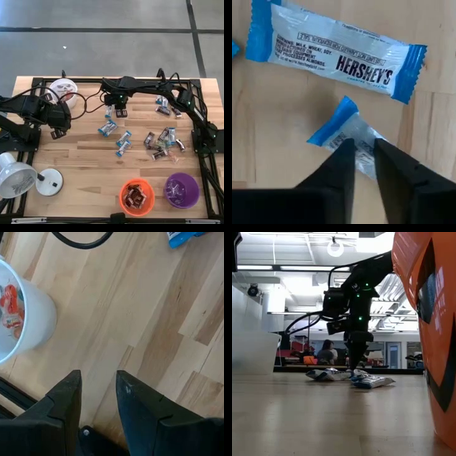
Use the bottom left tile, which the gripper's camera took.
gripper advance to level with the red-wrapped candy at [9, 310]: 22.7 cm
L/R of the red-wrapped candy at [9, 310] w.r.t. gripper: Left
